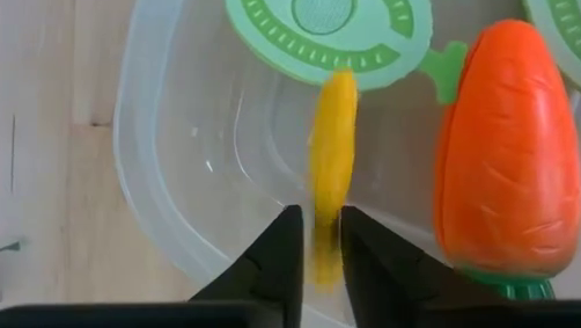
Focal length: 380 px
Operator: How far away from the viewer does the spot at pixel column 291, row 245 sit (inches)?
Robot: about 3.1 in
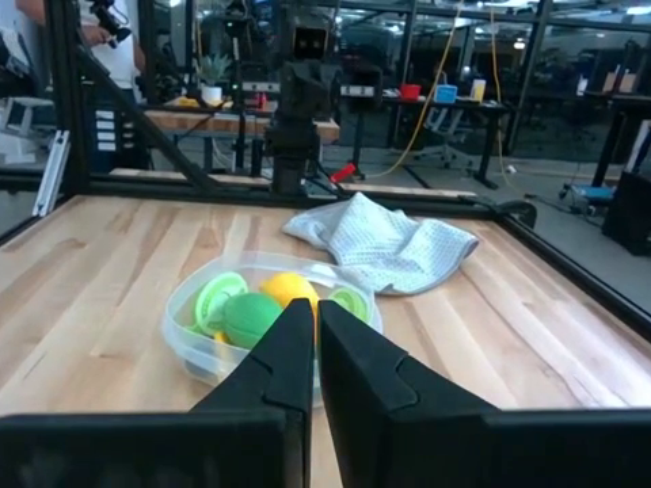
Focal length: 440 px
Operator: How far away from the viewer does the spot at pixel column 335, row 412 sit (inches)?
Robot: about 3.5 in
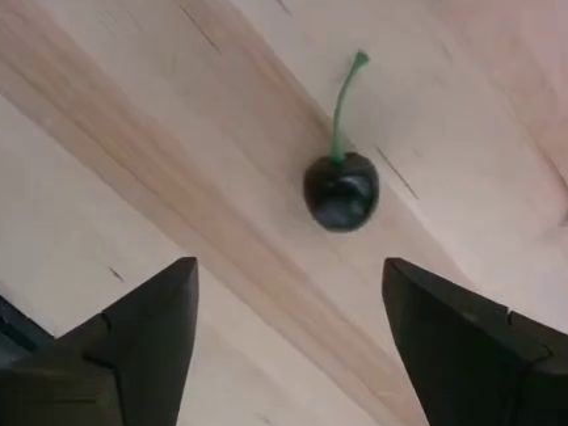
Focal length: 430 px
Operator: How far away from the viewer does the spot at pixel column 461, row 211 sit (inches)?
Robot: about 6.4 in
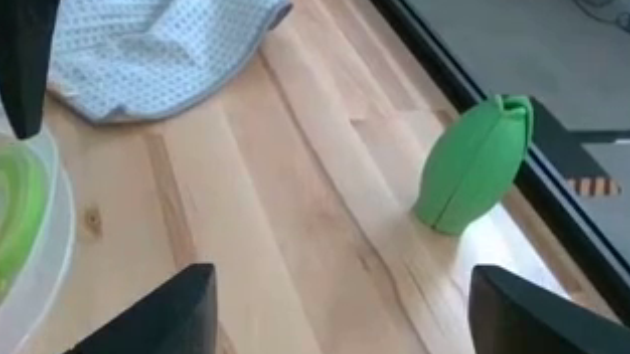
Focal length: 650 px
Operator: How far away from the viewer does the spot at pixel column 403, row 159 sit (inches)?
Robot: about 17.6 in
